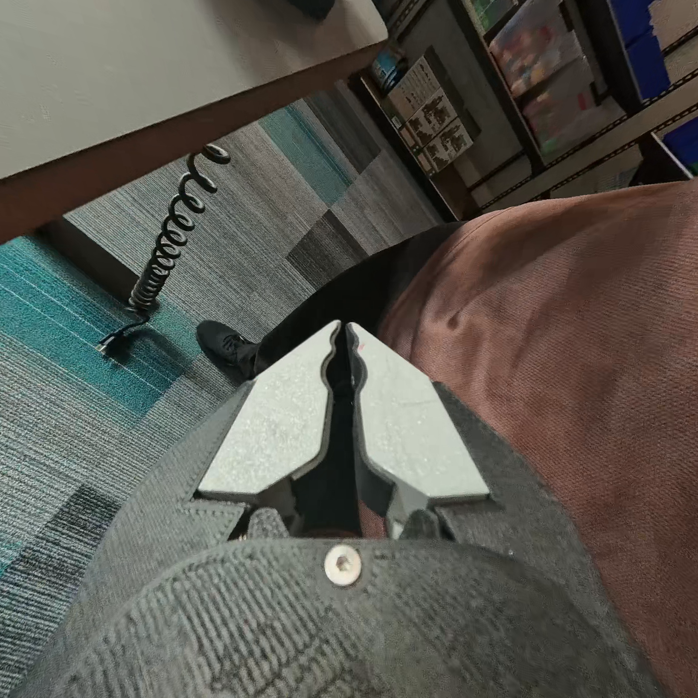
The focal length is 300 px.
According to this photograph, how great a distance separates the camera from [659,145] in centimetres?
158.1

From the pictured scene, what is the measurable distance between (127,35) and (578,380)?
0.856ft

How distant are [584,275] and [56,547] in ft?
3.048

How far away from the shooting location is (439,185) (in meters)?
2.311

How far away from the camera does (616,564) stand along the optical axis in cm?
12.8

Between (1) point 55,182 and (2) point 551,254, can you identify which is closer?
(1) point 55,182

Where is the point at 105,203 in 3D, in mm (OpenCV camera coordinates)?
(-668, -398, 828)

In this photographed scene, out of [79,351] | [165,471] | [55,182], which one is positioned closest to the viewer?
[165,471]

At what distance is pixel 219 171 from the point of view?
1118 mm

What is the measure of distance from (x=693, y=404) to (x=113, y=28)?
0.281 metres

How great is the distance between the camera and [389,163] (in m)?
2.074

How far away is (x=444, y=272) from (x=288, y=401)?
7.99 inches

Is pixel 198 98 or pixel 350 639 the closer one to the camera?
pixel 350 639

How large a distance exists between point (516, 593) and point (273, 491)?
0.152ft

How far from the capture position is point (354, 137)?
186.0cm

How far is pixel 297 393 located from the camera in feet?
0.296

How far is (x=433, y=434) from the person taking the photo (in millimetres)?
78

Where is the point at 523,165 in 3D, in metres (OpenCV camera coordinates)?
(1.384, -1.463, 2.458)

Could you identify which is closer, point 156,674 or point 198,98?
point 156,674

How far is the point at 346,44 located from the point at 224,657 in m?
0.388

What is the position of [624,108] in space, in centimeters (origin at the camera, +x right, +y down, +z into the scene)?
(154.7, -135.2, 175.0)

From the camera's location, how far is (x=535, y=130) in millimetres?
1910

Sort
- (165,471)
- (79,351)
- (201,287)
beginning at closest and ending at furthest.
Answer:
(165,471)
(79,351)
(201,287)
